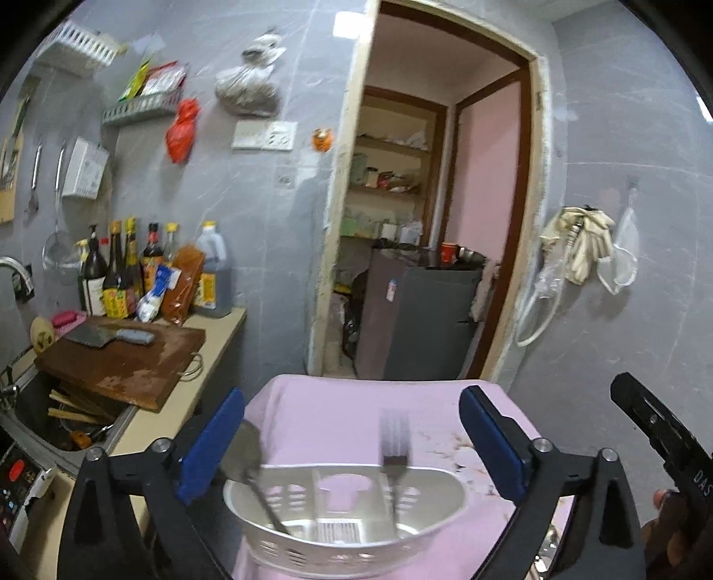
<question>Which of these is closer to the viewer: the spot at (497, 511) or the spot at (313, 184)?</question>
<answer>spot at (497, 511)</answer>
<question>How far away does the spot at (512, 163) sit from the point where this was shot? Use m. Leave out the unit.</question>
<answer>1.077</answer>
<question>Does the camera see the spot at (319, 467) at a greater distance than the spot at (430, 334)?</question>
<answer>No</answer>
